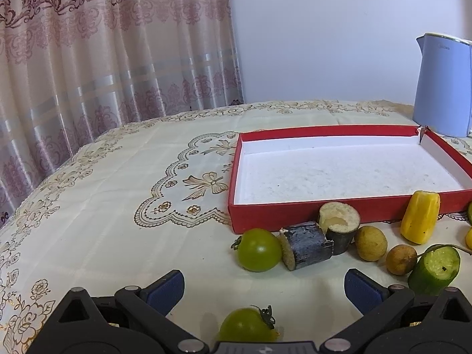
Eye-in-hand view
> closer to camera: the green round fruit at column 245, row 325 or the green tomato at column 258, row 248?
The green round fruit.
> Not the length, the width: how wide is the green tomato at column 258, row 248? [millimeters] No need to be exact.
35 mm.
